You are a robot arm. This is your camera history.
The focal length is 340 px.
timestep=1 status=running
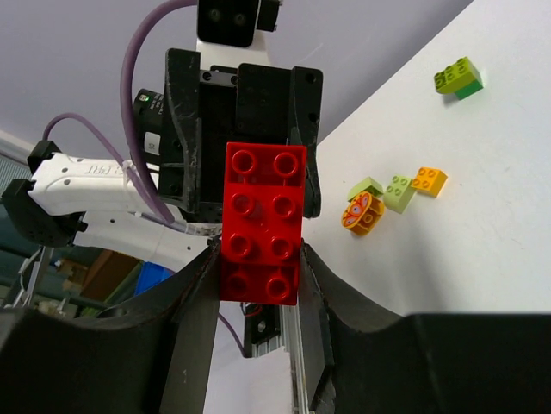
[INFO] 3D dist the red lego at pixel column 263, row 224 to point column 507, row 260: 32 cm
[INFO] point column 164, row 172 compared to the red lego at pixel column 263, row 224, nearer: the red lego at pixel column 263, row 224
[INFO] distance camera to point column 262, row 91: 24 cm
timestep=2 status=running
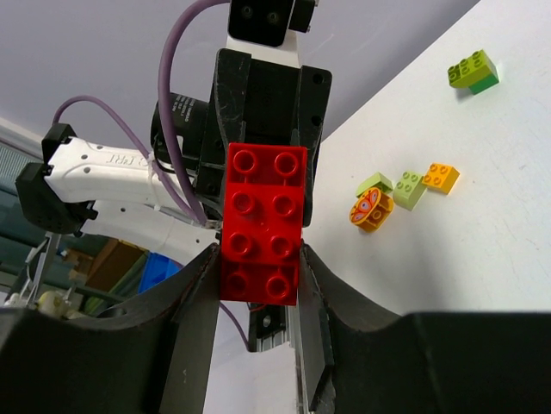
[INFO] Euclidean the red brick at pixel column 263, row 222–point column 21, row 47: 74 cm
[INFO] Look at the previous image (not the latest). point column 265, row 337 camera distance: 58 cm
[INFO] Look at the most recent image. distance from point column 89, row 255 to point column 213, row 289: 507 cm
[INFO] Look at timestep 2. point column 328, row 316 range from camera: 7 cm
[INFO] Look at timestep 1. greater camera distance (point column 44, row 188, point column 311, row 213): point column 44, row 188
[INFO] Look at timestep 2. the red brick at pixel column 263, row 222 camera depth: 13 cm
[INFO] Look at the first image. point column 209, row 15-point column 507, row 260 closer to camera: point column 209, row 15
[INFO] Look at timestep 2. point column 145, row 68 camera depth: 65 cm
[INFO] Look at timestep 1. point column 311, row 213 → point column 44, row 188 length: 36 cm
